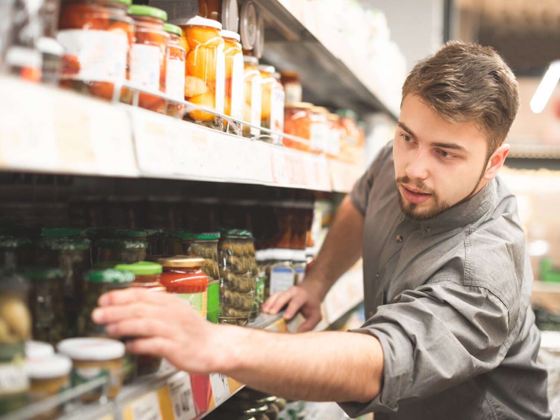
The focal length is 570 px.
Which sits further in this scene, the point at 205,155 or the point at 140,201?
the point at 140,201

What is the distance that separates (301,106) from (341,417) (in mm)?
1185

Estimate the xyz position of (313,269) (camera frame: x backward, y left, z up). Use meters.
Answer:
(-1.96, -0.11, -0.20)

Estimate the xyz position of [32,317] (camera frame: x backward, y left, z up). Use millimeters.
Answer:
(-821, 354, -153)

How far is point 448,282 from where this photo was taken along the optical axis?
1.29m

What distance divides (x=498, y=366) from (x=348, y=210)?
787 mm

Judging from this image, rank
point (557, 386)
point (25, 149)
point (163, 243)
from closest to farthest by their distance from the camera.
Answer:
point (25, 149), point (163, 243), point (557, 386)

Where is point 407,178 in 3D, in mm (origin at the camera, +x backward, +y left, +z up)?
(-1466, -324, 80)

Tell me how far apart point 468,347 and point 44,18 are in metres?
1.02

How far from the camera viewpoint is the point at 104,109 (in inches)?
29.9

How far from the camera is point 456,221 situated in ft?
4.92

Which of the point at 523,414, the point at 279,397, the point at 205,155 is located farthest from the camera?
the point at 279,397

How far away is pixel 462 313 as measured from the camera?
1215mm

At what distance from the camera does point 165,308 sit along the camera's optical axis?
84 cm

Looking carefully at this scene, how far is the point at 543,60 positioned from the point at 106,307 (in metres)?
8.14

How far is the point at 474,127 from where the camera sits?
137cm

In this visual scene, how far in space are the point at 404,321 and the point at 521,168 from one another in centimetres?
614

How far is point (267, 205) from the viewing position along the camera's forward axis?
81.6 inches

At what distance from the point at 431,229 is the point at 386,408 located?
0.58 metres

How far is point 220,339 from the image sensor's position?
0.91m

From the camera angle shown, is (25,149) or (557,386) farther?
(557,386)

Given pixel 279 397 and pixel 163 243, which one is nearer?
pixel 163 243

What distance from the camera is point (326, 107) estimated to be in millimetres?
3369
